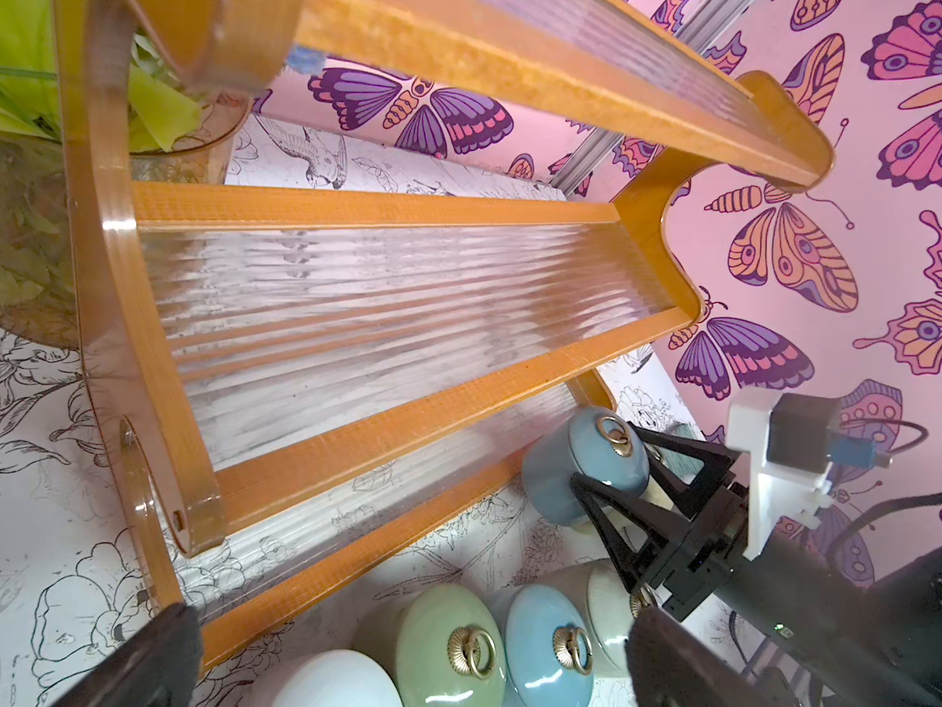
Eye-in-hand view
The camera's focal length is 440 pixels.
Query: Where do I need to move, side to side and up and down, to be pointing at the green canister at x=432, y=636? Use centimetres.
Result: right: 0.8 centimeters, down: 14.6 centimeters
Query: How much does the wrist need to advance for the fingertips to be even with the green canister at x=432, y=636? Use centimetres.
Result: 10.0 centimeters
